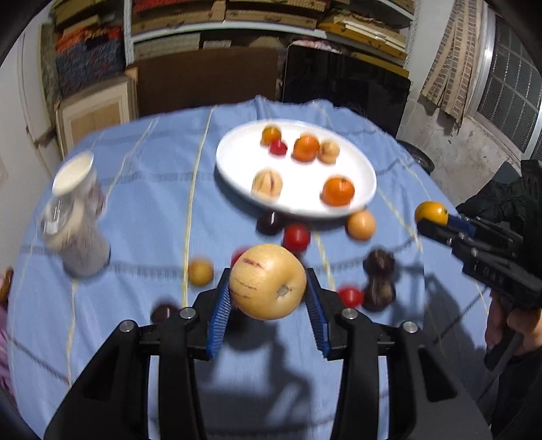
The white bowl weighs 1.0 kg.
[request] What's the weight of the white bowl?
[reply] The white bowl weighs 1.0 kg.
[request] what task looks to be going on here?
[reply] Fruit is being picked up from the table, likely to go in the white bowl.
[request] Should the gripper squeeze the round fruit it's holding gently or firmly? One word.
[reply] Gently
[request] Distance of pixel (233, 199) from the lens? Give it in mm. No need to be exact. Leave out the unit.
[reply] 284
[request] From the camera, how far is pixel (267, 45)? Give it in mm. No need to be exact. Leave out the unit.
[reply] 917
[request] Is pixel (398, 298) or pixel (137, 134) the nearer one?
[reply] pixel (398, 298)
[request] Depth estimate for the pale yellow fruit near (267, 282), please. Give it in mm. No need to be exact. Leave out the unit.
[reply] 94
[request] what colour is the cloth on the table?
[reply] Dark blue with thin yellowish stripes
